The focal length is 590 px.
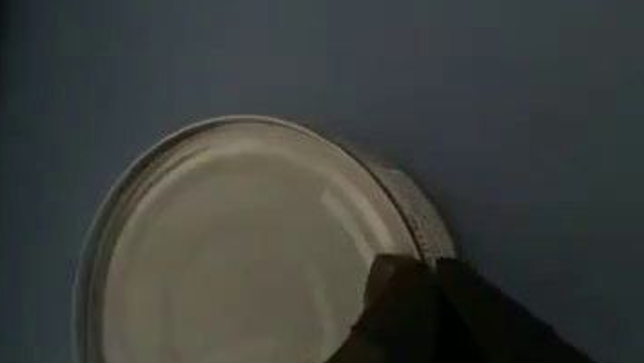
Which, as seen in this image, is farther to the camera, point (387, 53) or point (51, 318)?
point (51, 318)

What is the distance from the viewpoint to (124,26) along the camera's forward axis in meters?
0.191

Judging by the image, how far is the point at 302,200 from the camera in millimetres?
119

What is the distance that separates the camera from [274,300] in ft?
0.400

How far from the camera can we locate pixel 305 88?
0.157m

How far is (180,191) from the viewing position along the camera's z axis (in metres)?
0.131

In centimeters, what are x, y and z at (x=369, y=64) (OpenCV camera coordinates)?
(1.2, -2.9, 14.8)

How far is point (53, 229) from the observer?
0.204 metres

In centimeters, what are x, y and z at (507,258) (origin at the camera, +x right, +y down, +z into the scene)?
(4.2, 1.7, 12.9)

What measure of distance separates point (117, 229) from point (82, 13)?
9.6 centimetres

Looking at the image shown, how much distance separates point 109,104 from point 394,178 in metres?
0.105

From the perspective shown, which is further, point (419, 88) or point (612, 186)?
point (419, 88)

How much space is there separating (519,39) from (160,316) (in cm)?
10.1

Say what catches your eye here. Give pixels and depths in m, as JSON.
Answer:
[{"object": "plain-lidded tin", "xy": [249, 262], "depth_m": 0.124}]

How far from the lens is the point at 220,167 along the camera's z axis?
0.414ft

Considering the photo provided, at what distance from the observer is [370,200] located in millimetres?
112

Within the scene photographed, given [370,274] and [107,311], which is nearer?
[370,274]

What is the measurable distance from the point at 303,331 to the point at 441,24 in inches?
3.05
